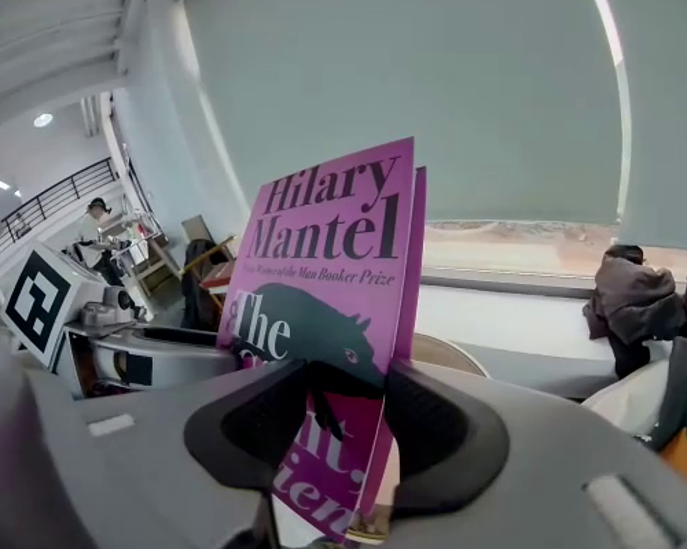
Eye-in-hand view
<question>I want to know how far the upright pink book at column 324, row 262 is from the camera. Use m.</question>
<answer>0.118 metres</answer>
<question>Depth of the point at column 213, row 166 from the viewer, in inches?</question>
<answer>41.1 inches</answer>
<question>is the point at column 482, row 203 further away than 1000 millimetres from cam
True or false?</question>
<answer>False</answer>
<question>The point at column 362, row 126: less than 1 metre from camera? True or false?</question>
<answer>True</answer>
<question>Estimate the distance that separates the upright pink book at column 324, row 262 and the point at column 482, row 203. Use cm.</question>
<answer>65.1 centimetres</answer>
